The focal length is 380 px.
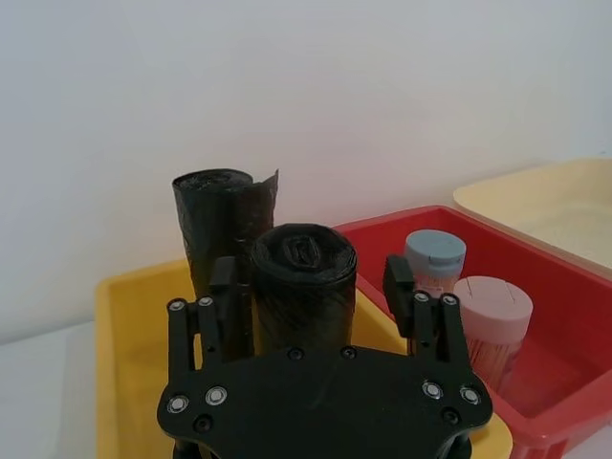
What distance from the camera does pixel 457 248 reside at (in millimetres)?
315

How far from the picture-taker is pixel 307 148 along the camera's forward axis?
0.40 meters

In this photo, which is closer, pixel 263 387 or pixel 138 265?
pixel 263 387

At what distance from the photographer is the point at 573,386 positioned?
0.28 m

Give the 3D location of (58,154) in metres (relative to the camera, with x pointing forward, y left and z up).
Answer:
(0.299, 0.198, 0.064)

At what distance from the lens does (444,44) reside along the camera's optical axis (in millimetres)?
429

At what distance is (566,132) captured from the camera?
61.5 centimetres

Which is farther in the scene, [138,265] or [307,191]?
[307,191]

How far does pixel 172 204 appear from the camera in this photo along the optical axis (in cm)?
35.5

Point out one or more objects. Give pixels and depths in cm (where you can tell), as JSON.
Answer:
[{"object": "yellow bin", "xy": [125, 363]}, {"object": "garbage bag", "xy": [304, 306], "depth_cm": 13.7}]

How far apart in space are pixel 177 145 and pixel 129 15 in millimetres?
104

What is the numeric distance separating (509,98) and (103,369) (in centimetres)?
56.5

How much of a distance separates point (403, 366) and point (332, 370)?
0.81 inches

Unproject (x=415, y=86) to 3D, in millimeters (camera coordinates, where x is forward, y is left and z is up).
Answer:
(432, -125, 170)

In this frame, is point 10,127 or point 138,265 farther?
point 138,265

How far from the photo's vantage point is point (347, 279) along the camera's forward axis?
138 mm

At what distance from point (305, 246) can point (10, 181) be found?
0.893 ft

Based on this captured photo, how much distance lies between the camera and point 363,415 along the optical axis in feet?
0.31
